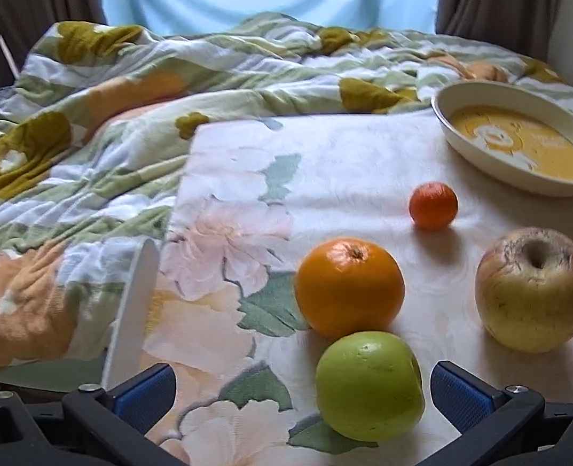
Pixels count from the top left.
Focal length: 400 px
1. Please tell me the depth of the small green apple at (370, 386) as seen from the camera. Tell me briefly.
Somewhere near 153 millimetres.
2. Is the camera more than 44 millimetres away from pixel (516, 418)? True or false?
True
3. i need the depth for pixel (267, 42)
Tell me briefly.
Roughly 1003 millimetres.
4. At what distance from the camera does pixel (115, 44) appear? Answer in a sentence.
Its depth is about 868 millimetres.
